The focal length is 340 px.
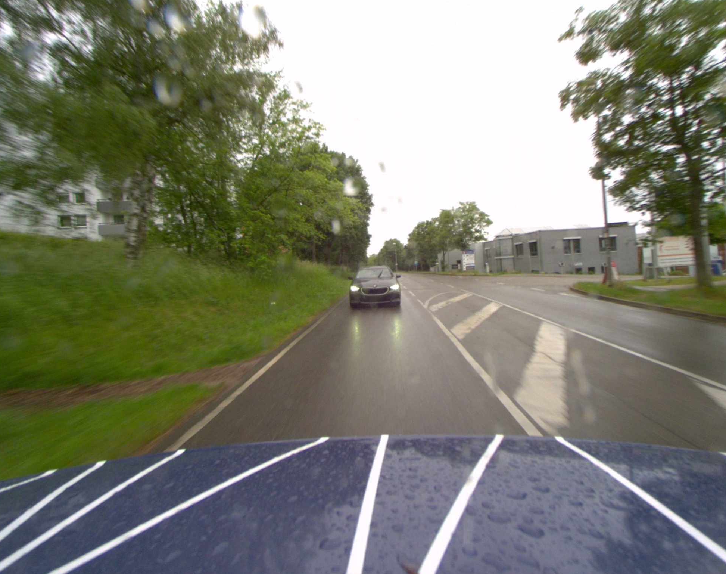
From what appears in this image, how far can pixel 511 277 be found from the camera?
27009 mm

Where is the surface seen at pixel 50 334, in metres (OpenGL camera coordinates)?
(-5.25, -0.78, -6.20)

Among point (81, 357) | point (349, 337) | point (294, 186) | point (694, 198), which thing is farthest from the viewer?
point (294, 186)

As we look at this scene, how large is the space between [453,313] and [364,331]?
3.07m

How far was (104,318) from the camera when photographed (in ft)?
24.7

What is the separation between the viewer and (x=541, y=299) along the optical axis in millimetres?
12349

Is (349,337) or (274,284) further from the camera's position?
(274,284)

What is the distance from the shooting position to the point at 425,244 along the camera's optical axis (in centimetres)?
5779

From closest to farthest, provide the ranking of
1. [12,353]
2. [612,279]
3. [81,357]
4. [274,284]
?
[12,353] → [81,357] → [612,279] → [274,284]

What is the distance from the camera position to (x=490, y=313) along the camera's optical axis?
9.95 m

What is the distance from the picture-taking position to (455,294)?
15.9m

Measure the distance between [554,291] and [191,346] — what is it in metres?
14.4

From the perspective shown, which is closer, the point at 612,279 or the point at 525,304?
the point at 525,304

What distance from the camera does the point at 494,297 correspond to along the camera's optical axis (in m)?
13.9

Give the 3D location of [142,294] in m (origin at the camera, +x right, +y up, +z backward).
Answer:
(-5.39, -0.15, -8.81)

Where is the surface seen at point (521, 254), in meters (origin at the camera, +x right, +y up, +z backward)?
(23.03, 4.78, -47.36)

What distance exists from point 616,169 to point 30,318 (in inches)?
638

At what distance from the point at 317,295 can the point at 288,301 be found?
4959 mm

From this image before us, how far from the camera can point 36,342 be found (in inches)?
220

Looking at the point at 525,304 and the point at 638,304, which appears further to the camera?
the point at 525,304

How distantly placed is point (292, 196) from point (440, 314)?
14758 millimetres

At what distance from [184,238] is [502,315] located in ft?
58.1

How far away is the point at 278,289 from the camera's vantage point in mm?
17079
